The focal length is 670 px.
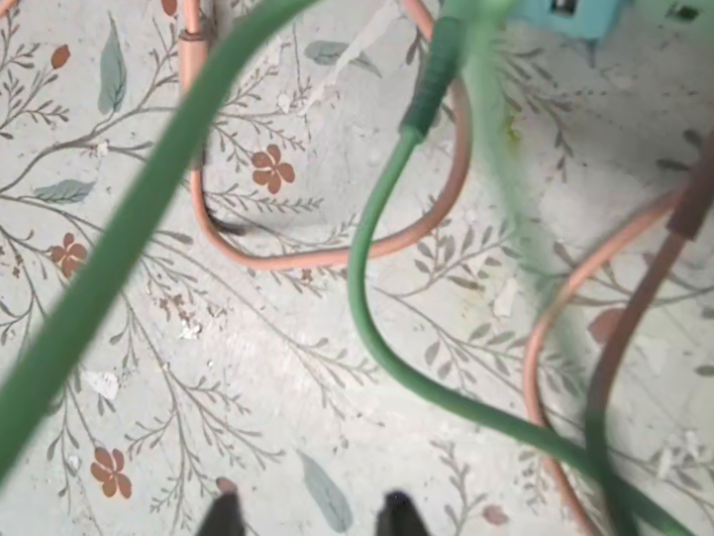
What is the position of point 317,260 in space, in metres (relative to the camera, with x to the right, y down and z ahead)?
(-0.013, -0.004, 0.203)

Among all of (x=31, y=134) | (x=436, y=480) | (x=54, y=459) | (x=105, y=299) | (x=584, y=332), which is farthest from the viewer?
(x=54, y=459)

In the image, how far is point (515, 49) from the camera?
172 mm

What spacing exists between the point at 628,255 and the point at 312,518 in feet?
0.401

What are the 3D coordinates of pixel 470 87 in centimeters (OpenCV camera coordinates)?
(3.1, -4.7, 17.8)

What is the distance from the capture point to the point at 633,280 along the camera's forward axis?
17.5cm

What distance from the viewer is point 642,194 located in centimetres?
17.0

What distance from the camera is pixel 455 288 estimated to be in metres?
0.191

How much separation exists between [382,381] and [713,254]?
0.094m

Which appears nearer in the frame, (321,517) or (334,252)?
(334,252)

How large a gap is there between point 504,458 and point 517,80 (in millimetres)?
97

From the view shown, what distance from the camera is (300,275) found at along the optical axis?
0.681ft

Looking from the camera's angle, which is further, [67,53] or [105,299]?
[67,53]

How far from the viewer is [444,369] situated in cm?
19.8

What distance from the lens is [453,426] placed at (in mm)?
200

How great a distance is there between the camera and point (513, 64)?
0.173 meters

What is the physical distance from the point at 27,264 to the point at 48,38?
79 millimetres

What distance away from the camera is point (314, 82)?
19.3cm

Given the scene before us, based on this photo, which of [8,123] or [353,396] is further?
[8,123]

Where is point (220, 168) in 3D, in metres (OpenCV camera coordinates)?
(-0.044, -0.030, 0.209)

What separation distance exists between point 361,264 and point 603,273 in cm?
6.2

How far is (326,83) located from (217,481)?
128 mm

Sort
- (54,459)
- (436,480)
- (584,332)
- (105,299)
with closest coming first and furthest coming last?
(105,299) < (584,332) < (436,480) < (54,459)
